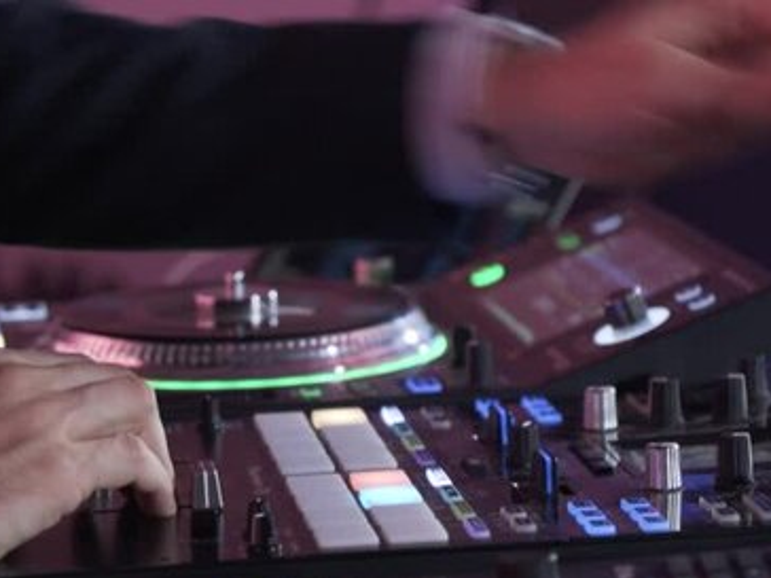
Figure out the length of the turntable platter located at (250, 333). 0.19 m
